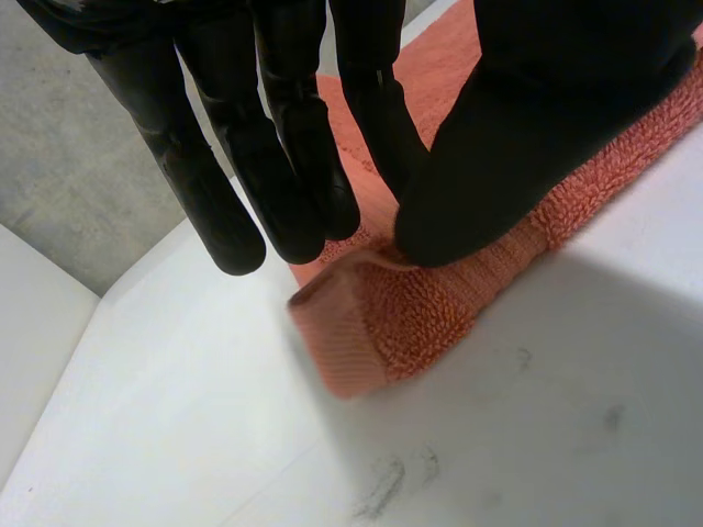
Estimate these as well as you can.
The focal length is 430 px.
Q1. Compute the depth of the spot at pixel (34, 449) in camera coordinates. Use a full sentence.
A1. From where the picture was taken, the spot at pixel (34, 449) is about 12.4 in away.

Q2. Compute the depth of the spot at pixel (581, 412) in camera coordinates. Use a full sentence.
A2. From where the picture was taken, the spot at pixel (581, 412) is about 3.5 in away.

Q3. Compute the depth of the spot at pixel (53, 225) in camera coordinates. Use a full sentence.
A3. From where the picture was taken, the spot at pixel (53, 225) is about 22.5 in away.

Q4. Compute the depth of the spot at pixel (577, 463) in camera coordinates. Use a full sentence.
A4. From where the picture was taken, the spot at pixel (577, 463) is about 3.2 in away.

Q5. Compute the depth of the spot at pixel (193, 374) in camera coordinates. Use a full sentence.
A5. From where the picture was taken, the spot at pixel (193, 374) is about 8.7 in away.

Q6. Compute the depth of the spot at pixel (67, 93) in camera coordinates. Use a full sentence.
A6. From where the picture was taken, the spot at pixel (67, 93) is about 20.7 in away.

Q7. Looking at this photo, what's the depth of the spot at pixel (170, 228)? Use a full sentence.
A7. The depth of the spot at pixel (170, 228) is 24.4 in.

